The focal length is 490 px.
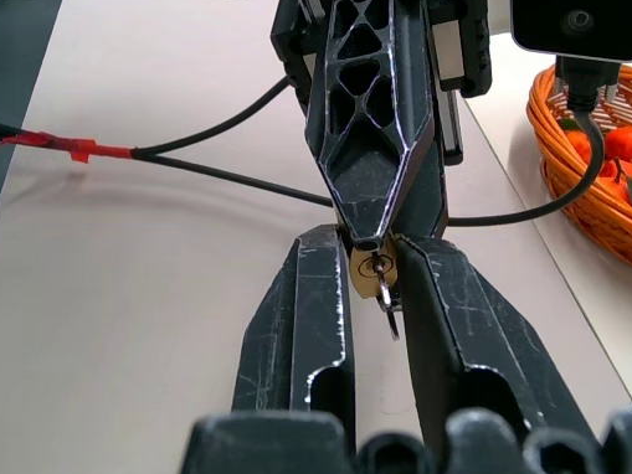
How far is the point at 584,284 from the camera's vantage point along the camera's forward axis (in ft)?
1.218

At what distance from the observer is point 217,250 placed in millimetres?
292

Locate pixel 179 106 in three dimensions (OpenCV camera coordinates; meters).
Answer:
(-0.097, -0.093, 0.350)

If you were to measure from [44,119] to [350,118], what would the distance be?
0.270 meters

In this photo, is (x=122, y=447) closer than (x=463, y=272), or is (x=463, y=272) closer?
(x=463, y=272)

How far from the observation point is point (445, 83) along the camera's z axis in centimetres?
15.2

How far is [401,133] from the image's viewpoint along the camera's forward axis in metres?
0.097

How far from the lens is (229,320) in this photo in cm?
26.7

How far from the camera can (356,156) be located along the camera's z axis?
0.324 feet

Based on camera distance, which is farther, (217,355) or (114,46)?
(114,46)

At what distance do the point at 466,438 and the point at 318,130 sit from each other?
0.224 feet

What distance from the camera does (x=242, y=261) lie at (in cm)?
29.3

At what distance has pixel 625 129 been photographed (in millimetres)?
459

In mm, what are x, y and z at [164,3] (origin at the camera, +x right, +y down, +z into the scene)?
(-134, -208, 431)

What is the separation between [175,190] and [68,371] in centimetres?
12.4

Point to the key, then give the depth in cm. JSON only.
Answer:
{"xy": [388, 299], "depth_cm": 9.7}

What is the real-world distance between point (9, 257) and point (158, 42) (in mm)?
219

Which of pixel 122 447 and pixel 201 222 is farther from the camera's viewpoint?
pixel 201 222
